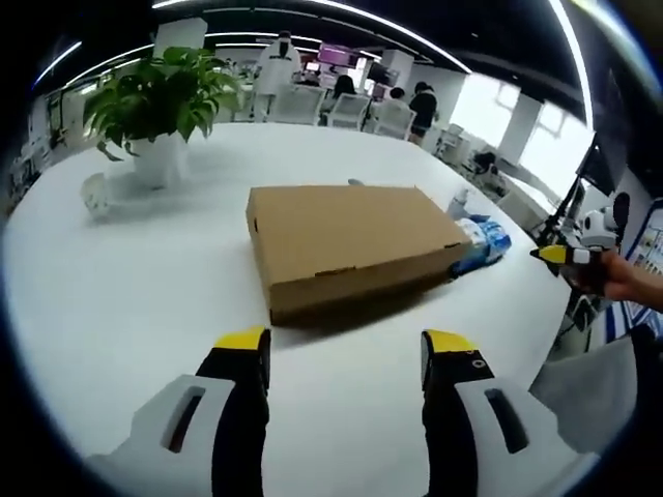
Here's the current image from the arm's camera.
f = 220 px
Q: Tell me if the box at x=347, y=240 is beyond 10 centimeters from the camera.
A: Yes.
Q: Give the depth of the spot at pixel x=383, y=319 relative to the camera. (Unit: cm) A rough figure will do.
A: Maybe 28 centimeters.
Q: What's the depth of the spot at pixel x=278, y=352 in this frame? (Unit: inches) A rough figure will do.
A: I'd estimate 8 inches.
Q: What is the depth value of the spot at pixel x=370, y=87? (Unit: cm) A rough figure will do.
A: Estimated at 333 centimeters.
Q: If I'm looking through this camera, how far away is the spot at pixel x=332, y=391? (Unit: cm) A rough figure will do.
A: The spot at pixel x=332, y=391 sits about 19 centimeters away.
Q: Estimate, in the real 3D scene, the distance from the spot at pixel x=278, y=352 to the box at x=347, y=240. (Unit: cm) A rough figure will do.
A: About 14 centimeters, straight-line.
